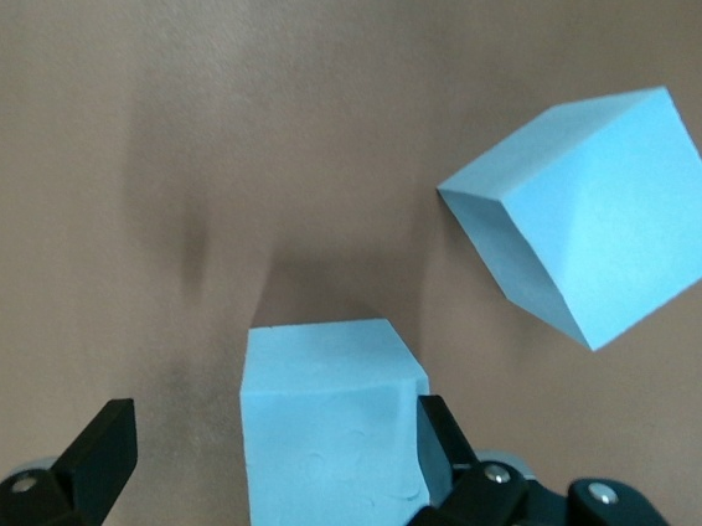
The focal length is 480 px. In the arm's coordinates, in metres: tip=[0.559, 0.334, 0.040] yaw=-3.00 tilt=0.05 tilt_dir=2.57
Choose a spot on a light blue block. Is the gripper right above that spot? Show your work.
Light blue block: at (330, 421)
Where the gripper would land: (276, 404)
Offset right in the image: about 0.017 m
Offset up in the image: about 0.003 m
Image right, in the arm's axes = (cos(yaw), sin(yaw)) = (cos(-3.00), sin(-3.00)) = (-0.990, -0.141)
Image up, in the arm's axes = (-sin(yaw), cos(yaw)) = (0.141, -0.990)
Move = offset right * image right + offset up * image up = 0.017 * (-0.990, -0.141) + 0.003 * (0.141, -0.990) = (-0.016, -0.005) m
Goal = tip + move = (0.559, 0.334) + (-0.016, -0.005) = (0.543, 0.329) m
Distance to move = sqrt((-0.016)^2 + (-0.005)^2) = 0.017 m
Lined up (within 0.02 m)? 0.017 < 0.02, so yes
